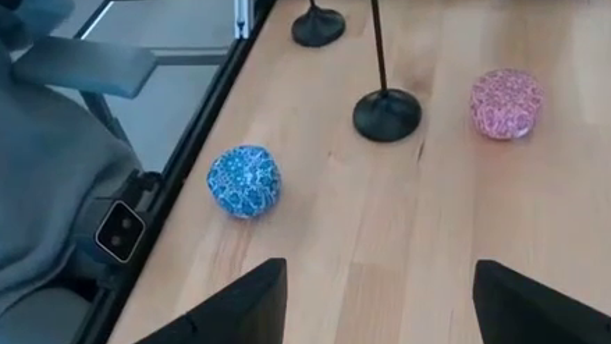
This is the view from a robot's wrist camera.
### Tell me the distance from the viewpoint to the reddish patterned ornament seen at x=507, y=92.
15.6 inches

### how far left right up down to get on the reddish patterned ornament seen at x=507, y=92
right 5.3 inches / up 0.3 inches

